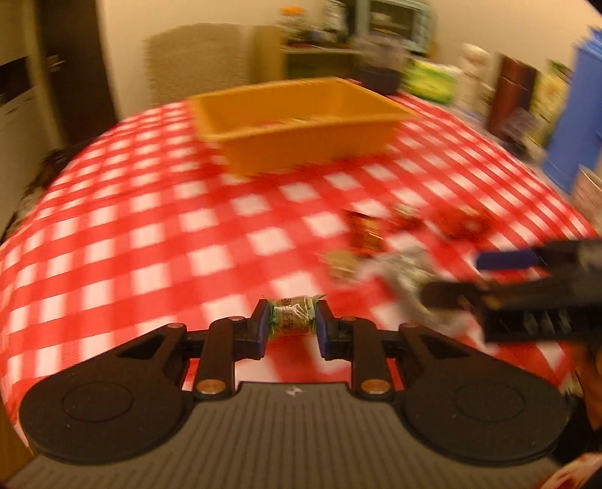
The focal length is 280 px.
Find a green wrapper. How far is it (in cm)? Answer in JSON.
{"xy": [291, 315], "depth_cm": 14.0}
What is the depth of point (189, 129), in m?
0.439
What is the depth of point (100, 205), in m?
0.286
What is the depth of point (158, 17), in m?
0.902
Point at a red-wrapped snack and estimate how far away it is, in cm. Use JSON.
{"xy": [367, 233], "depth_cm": 23.2}
